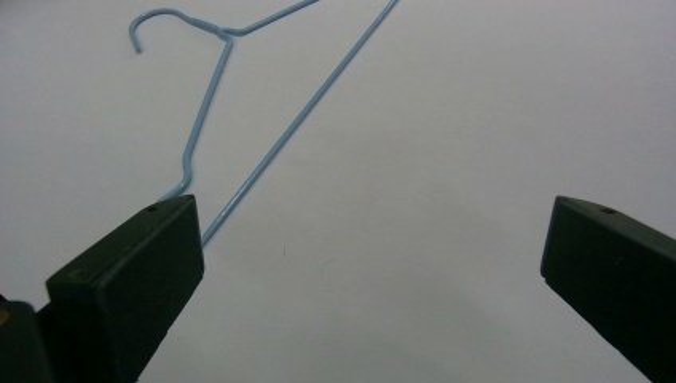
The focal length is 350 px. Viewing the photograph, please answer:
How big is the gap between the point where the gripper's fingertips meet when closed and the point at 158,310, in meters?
0.064

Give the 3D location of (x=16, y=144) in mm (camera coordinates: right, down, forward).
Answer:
(-227, -33, 243)

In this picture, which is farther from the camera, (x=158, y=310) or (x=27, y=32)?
(x=27, y=32)

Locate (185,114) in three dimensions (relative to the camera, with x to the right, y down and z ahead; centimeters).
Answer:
(-11.2, -5.7, 25.5)

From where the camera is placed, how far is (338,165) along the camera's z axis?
0.745 ft

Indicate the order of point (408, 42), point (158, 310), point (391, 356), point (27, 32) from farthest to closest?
point (27, 32)
point (408, 42)
point (391, 356)
point (158, 310)

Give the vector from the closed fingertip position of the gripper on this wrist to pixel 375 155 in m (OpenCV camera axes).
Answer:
(0.016, -0.030, 0.118)

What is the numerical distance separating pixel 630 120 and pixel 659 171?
0.043 m

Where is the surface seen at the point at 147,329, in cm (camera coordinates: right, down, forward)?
(-3.7, 2.7, 6.7)

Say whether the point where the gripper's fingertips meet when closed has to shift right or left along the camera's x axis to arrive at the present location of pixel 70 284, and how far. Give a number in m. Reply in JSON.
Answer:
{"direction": "left", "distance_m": 0.052}

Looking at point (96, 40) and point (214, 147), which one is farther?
point (96, 40)

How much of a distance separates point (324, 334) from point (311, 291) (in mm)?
23

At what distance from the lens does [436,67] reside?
0.893 feet

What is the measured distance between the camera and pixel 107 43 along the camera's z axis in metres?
0.301

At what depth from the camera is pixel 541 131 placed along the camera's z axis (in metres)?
0.237

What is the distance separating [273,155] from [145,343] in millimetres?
174

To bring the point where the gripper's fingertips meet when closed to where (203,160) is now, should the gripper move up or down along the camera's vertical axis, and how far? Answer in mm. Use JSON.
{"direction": "up", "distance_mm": 27}

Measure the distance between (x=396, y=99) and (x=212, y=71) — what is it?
0.488ft

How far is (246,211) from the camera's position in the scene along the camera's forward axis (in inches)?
8.31

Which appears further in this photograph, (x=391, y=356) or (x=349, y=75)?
(x=349, y=75)

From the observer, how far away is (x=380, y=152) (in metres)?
0.231

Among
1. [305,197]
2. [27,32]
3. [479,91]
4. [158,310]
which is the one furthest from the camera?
[27,32]

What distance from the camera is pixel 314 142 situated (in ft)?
0.778

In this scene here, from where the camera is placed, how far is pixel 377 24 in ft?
0.997

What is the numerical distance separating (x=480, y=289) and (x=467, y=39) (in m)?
0.212

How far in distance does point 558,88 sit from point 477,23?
0.093 metres

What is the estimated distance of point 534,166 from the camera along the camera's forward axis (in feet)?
0.729
